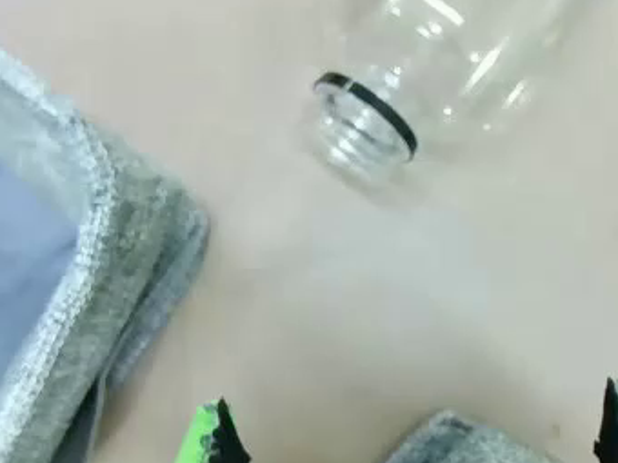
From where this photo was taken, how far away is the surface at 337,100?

250mm

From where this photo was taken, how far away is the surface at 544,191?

256mm

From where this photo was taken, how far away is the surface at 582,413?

244mm

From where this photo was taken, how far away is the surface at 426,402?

246mm

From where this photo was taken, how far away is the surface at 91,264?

149mm

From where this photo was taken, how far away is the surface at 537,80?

262mm

